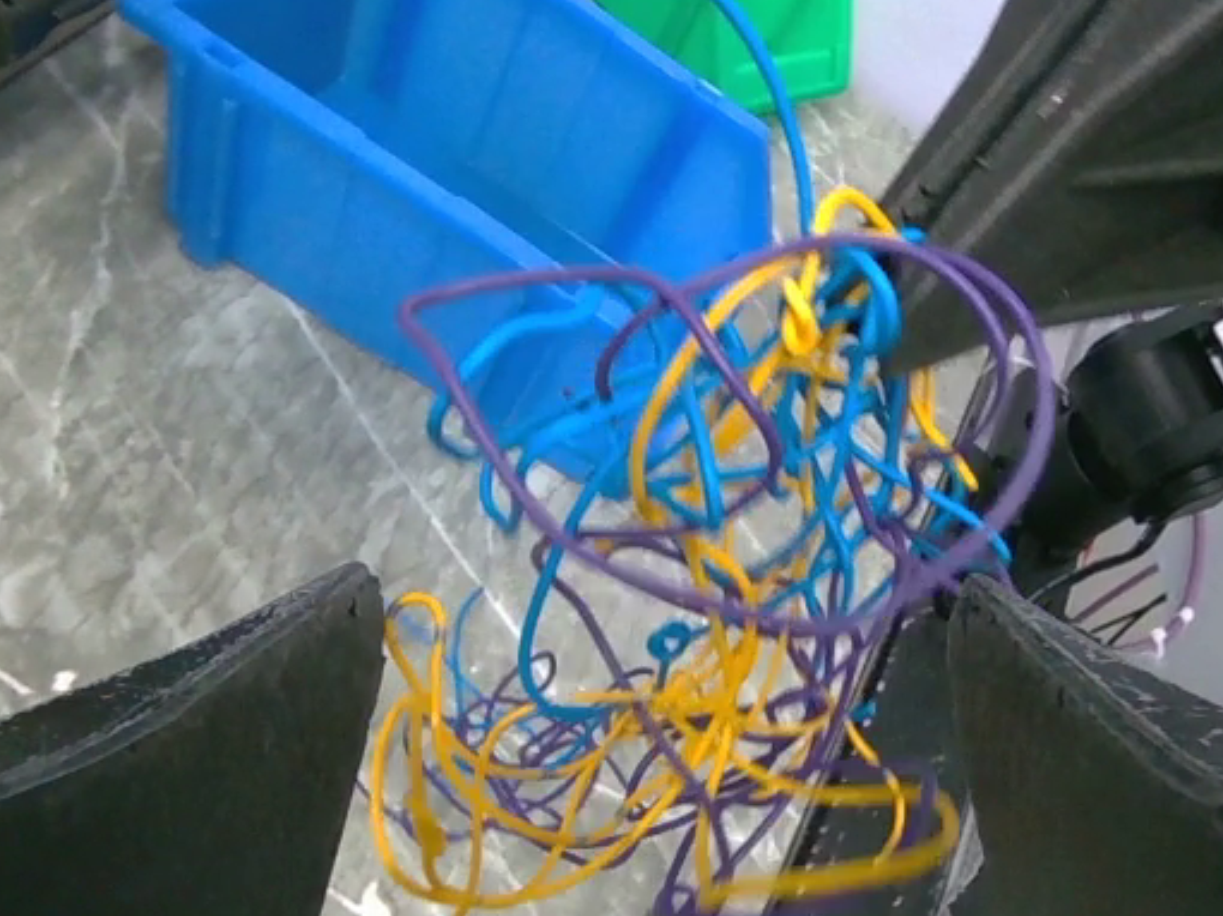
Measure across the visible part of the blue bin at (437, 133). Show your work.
Physical size ≈ 20.0 cm
Edges: (174, 216), (626, 30)
Size in pixels = √((626 - 174)² + (216 - 30)²) = 489 px
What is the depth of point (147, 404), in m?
0.390
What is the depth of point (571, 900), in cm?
37.5
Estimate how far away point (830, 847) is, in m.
0.430
